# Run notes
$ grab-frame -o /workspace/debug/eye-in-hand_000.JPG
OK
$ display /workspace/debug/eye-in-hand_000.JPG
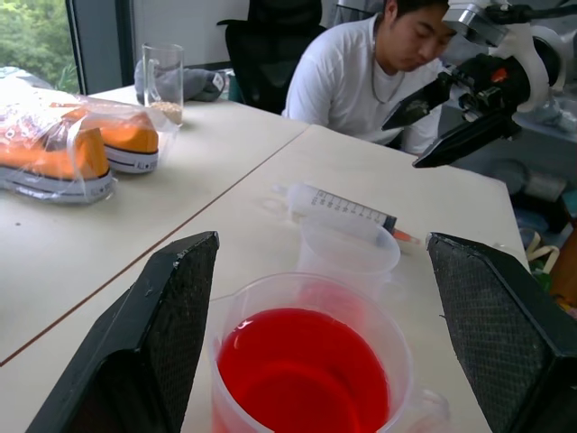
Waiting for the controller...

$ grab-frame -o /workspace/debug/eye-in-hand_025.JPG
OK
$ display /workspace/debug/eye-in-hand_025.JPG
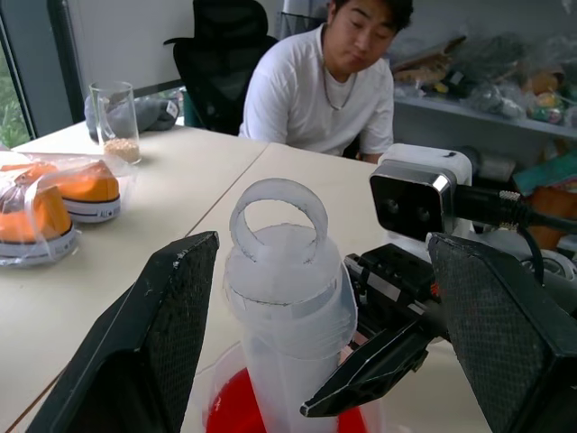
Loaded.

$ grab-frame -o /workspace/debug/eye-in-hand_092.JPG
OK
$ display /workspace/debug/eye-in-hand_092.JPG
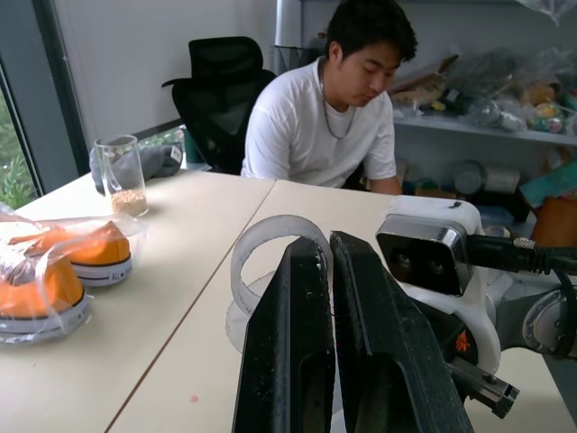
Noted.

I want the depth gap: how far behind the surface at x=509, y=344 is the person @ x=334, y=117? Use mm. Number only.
715

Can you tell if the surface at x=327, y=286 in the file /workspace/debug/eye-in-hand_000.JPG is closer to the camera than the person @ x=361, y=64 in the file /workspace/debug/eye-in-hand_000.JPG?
yep

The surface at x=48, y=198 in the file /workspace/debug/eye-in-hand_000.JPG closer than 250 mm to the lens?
nope

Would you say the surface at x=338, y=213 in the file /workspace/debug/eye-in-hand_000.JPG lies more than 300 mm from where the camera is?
yep

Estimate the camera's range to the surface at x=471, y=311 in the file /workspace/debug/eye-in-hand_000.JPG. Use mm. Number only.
78

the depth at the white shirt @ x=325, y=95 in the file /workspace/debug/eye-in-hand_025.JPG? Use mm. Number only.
964

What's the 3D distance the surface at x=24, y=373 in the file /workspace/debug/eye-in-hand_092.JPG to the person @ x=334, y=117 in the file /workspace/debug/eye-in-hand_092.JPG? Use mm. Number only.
844

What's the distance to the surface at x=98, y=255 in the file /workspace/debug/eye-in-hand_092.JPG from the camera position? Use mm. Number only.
404

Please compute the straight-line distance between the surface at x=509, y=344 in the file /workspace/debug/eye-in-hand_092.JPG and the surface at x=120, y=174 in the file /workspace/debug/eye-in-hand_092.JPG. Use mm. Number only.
546

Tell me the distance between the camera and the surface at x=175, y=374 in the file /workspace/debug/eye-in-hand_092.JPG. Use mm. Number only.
330

